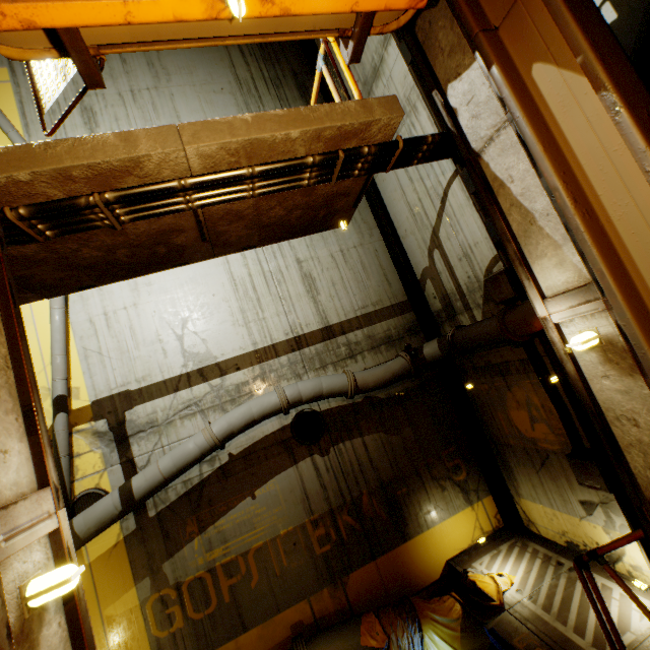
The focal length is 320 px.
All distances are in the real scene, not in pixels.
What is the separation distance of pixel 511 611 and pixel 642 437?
18.5ft

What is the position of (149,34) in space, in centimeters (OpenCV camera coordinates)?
(-107, -178, 199)

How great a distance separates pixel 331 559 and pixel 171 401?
16.4 feet

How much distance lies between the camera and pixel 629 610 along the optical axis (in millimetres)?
5031

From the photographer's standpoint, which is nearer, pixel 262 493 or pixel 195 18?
pixel 195 18

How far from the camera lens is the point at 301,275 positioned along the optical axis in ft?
28.3

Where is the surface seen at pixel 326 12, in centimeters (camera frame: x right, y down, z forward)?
(1, -181, 189)

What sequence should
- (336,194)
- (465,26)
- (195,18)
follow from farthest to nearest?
(336,194) → (465,26) → (195,18)

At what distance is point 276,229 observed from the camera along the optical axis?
422 cm

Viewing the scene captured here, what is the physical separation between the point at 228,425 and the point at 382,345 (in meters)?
4.36

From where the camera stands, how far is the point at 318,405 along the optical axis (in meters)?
7.95

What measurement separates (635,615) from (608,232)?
21.2 ft

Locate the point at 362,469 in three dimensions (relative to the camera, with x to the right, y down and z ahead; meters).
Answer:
(0.89, 3.47, 7.80)

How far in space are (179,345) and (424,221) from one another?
21.4 ft

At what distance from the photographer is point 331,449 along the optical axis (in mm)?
7766

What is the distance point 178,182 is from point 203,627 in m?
8.23

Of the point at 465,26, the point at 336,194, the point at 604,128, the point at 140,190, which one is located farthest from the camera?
the point at 336,194

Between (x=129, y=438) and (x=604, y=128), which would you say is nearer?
(x=604, y=128)

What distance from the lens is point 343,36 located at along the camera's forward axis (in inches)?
95.3

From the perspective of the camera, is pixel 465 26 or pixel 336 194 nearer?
pixel 465 26

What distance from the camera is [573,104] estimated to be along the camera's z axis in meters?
1.99

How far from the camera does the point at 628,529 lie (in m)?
5.36

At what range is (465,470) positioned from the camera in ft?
27.2
